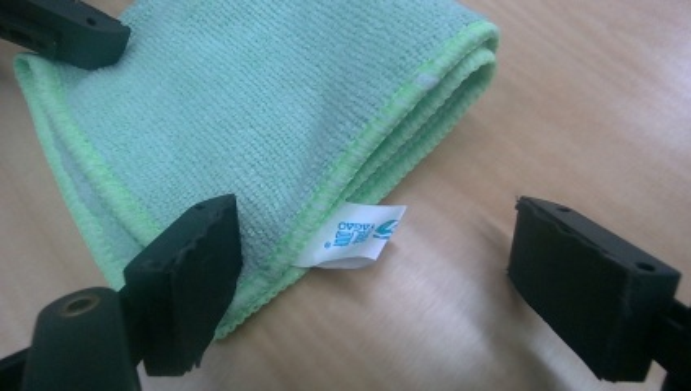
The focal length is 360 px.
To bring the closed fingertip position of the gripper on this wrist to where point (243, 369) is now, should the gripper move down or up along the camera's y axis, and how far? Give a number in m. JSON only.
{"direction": "down", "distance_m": 0.039}

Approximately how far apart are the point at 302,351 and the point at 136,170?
6.9cm

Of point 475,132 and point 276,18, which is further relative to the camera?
point 475,132

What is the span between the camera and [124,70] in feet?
0.38

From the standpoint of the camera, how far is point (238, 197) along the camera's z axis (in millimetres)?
91

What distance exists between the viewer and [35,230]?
113 mm

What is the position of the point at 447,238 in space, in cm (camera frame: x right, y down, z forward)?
(3.1, 1.3, 10.6)

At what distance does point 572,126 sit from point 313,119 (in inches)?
3.64

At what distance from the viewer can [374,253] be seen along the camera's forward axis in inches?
3.39

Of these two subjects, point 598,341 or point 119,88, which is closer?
point 598,341

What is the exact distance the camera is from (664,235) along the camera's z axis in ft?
0.34

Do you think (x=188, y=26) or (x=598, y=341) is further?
(x=188, y=26)

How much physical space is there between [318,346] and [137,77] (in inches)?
3.92

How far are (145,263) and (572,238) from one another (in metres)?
0.08

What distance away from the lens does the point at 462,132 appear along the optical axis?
0.403 ft

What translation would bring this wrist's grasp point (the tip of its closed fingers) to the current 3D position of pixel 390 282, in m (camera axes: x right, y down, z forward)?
(0.004, 0.018, -0.011)

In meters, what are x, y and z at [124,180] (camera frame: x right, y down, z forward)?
(-0.063, -0.004, 0.100)

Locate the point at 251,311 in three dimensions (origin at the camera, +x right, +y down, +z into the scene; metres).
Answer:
(-0.024, 0.031, 0.092)

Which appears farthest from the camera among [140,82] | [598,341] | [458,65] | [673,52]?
[673,52]

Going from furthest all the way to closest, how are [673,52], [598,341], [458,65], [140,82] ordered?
1. [673,52]
2. [140,82]
3. [458,65]
4. [598,341]

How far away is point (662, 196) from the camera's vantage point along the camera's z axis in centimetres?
10.9

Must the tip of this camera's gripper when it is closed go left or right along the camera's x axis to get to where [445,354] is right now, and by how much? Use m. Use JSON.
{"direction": "right", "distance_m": 0.018}

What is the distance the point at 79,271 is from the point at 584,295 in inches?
5.13

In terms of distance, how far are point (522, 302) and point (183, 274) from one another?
86 mm

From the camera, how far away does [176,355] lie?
6.2cm

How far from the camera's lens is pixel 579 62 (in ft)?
0.44

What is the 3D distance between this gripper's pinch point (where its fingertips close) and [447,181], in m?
0.03
